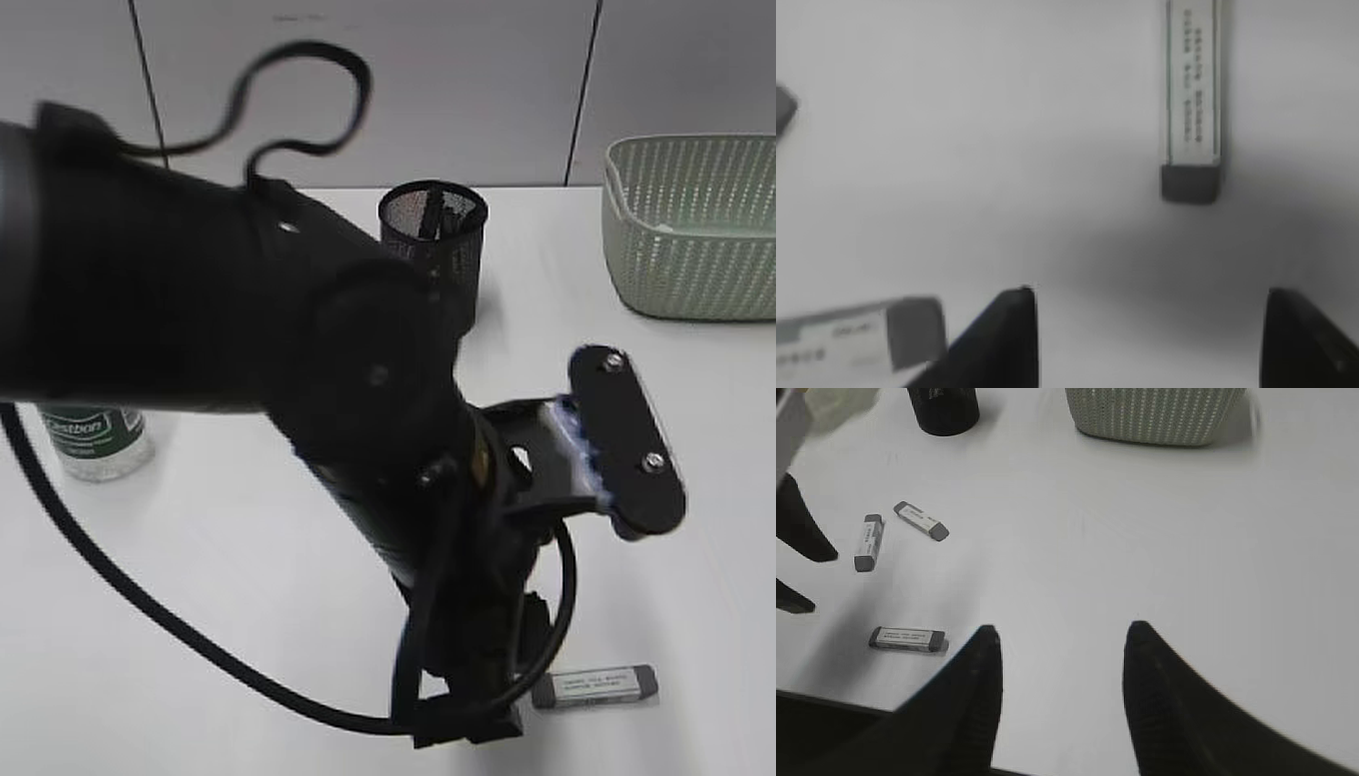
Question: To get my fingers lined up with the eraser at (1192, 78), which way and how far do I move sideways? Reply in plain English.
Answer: I'd say 1.3 centimetres right.

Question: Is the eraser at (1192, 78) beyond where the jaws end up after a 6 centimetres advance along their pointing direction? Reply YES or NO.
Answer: YES

